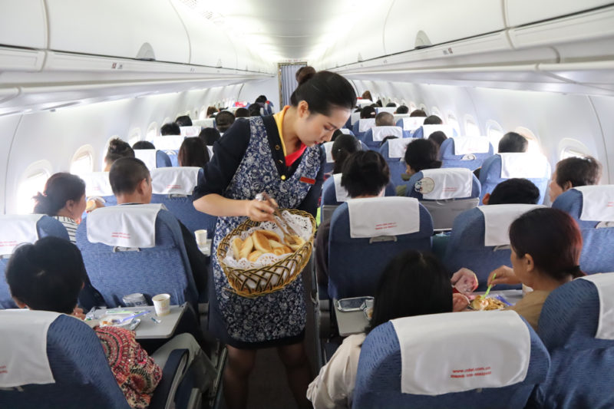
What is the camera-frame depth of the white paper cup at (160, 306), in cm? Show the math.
Edge pixels: (161, 293), (161, 316)
True size parallel to the image plane ≈ 12.2 cm
Apparent size = 316 − 293 = 23 px
Focal length ≈ 380 px
Depth = focal length × true size ÷ apparent size = 380 × 12.2 ÷ 23 = 201.6 cm
